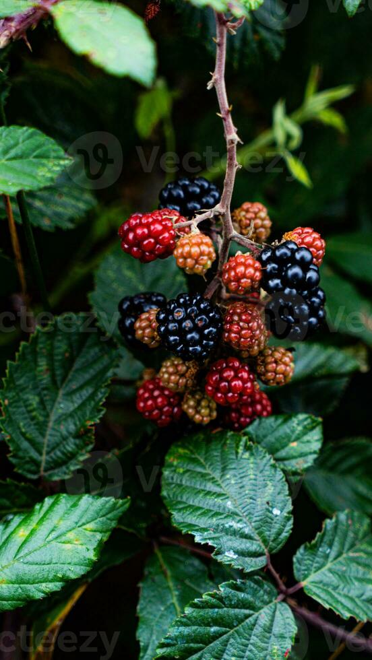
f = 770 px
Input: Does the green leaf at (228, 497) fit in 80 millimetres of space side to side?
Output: yes
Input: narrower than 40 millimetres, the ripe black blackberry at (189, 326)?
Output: yes
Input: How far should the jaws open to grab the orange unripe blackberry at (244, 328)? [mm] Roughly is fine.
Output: 13
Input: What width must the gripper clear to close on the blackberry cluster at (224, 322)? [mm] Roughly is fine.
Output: 64
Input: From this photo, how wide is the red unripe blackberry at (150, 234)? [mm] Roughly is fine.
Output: 15
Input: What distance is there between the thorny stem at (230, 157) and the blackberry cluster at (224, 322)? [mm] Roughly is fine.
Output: 50
